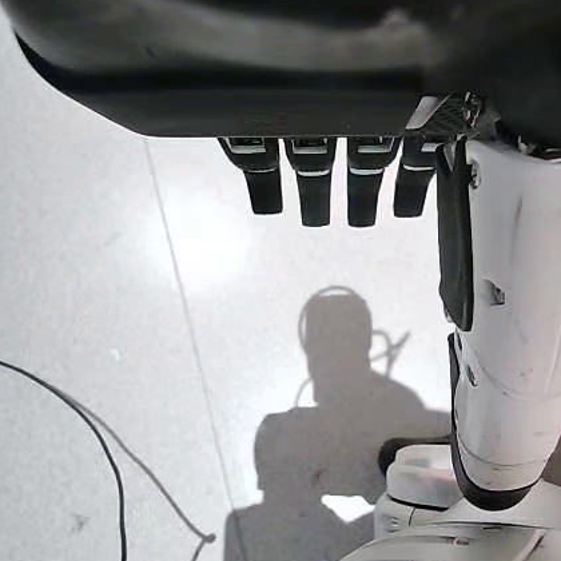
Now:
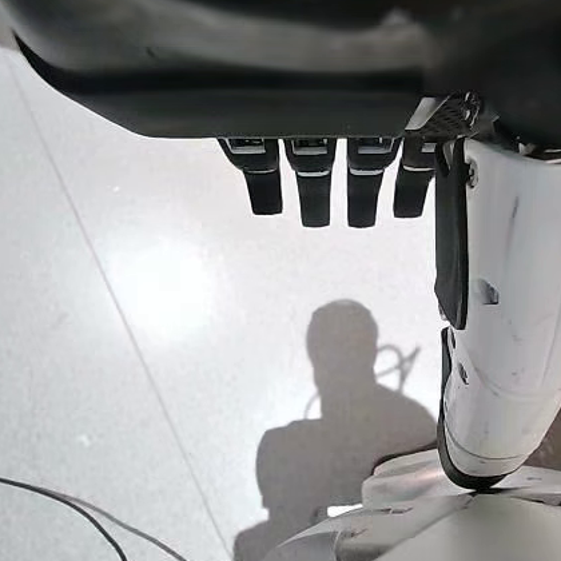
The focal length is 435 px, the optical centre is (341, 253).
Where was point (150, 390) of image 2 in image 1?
[184, 322]
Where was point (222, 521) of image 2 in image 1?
[228, 459]
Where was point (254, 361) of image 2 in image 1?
[286, 317]
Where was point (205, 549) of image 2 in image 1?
[206, 482]
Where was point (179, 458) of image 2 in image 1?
[199, 392]
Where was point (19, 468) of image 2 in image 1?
[51, 366]
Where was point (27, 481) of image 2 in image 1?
[54, 381]
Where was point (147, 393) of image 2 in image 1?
[181, 324]
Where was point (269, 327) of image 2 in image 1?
[306, 289]
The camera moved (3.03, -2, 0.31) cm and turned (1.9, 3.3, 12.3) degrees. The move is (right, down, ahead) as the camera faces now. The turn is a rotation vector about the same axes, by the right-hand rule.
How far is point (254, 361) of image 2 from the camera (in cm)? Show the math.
In image 1: (286, 317)
Lens distortion: small
With the camera's turn undone = (286, 317) rotated by (-1.9, -3.3, -12.3) degrees = (277, 345)
Shift in x = 277 - 254 = 23 px
Pixels from centre = 277 - 341 = -64 px
Depth = (focal length · move right - pixels from centre · move ahead) / shift = (435 · 3.03 - (-64) · 0.31) / 23 = (1318.05 - (-19.84)) / 23 = 1337.89 / 23 = 58.2 cm
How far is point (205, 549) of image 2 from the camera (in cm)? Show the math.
In image 1: (206, 482)
Lens distortion: small
With the camera's turn undone = (206, 482) rotated by (-1.9, -3.3, -12.3) degrees = (231, 532)
Shift in x = 231 - 205 = 26 px
Pixels from centre = 231 - 341 = -110 px
Depth = (focal length · move right - pixels from centre · move ahead) / shift = (435 · 3.03 - (-110) · 0.31) / 26 = (1318.05 - (-34.1)) / 26 = 1352.15 / 26 = 52.0 cm
